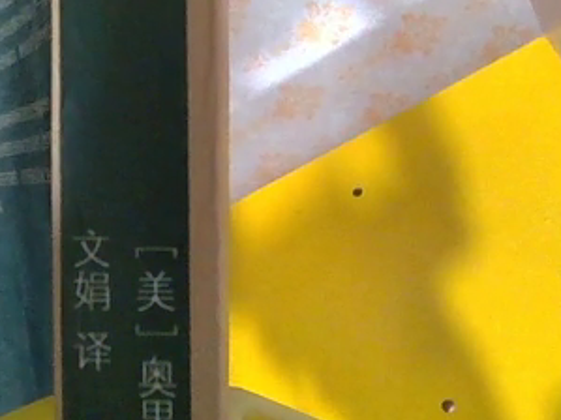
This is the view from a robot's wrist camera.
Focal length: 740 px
Q1. Report the point-to-point distance between the surface at column 522, row 169 and the surface at column 348, row 282. Give it in cm. Number only.
A1. 10.6

Q2. Can you measure the surface at column 259, row 374 to the surface at column 381, row 357 (cm)? Number only.
A2. 7.0

Q3. I want to know how far the surface at column 348, row 282 is from the camera. Give it in cm. Number only.
A3. 41.8

Q4. Can you tell how far the surface at column 259, row 374 is from the camera (cm)? Number only.
A4. 42.1

Q5. Estimate depth: the surface at column 333, row 368. Give it in cm. Number only.
A5. 40.3

Q6. Along the viewing direction, how far away is the surface at column 381, row 357 (cm)? Number only.
A6. 39.3

